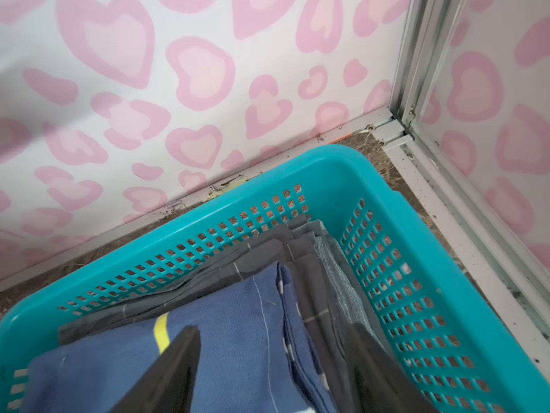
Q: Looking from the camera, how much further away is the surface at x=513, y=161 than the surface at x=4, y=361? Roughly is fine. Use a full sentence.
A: The surface at x=513, y=161 is farther from the camera than the surface at x=4, y=361 by 6 centimeters.
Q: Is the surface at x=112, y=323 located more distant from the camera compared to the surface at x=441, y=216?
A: No.
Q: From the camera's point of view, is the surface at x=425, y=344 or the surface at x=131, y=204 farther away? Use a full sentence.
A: Of the pair the surface at x=131, y=204 and the surface at x=425, y=344, the one farther out is the surface at x=131, y=204.
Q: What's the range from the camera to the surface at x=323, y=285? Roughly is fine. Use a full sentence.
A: The estimated depth of the surface at x=323, y=285 from the camera is 16 centimeters.
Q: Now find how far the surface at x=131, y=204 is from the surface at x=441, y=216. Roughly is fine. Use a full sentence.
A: The estimated distance from the surface at x=131, y=204 to the surface at x=441, y=216 is 42 centimeters.
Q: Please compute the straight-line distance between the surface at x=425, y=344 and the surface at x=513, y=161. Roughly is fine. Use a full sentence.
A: The straight-line distance between the surface at x=425, y=344 and the surface at x=513, y=161 is 21 centimeters.
